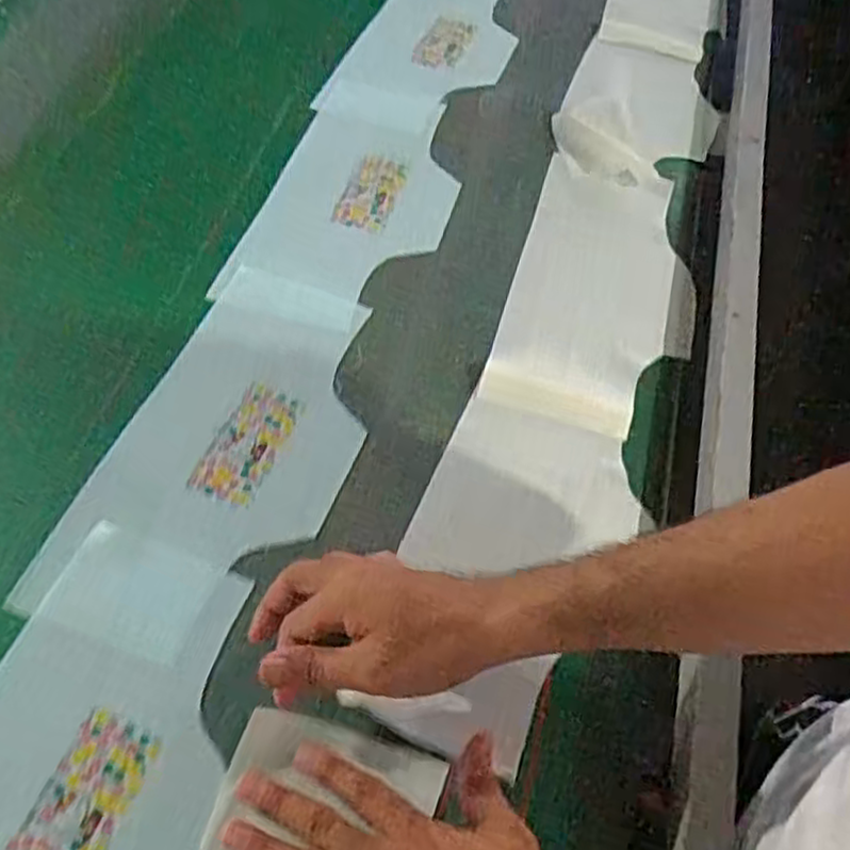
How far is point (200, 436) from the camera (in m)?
0.569
